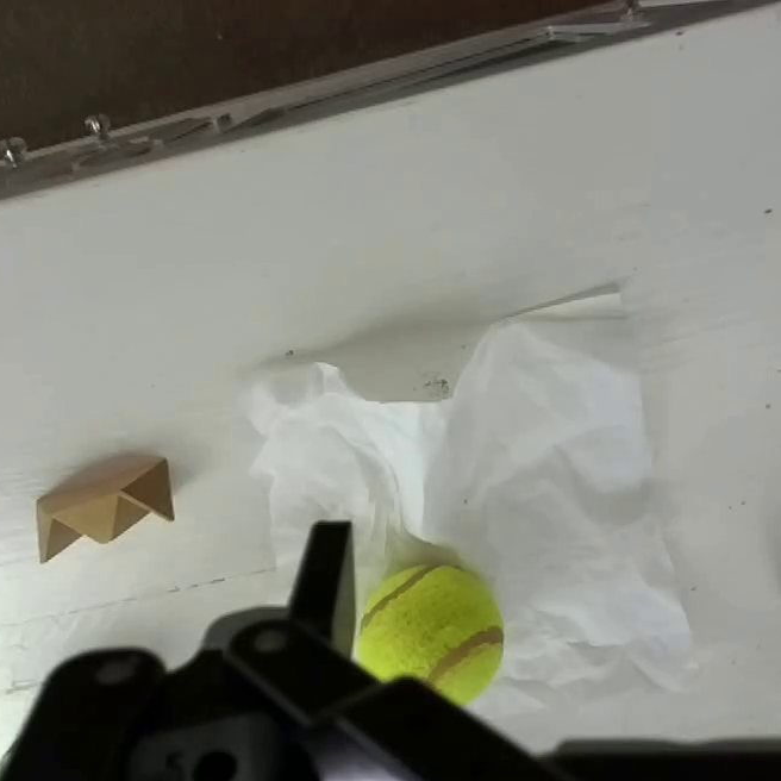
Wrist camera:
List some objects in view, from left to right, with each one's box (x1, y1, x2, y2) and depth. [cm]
- brown folded paper: [37, 457, 174, 563]; 36.6 cm
- white tissue paper: [249, 295, 689, 717]; 37.8 cm
- yellow tennis ball: [357, 566, 504, 705]; 35.5 cm

